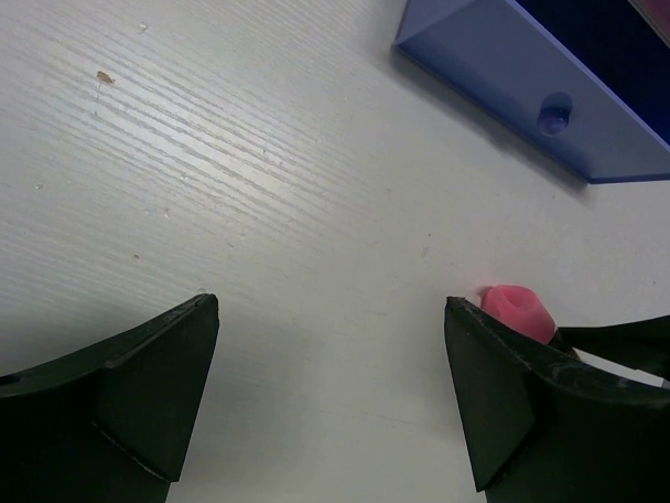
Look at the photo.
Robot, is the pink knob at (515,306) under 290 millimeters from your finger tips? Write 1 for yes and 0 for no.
1
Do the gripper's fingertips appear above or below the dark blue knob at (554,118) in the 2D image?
below
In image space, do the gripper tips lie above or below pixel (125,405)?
above
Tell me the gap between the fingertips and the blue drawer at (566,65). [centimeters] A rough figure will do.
19
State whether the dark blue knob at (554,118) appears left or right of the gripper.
right
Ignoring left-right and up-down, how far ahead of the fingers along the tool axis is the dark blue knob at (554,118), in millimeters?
161
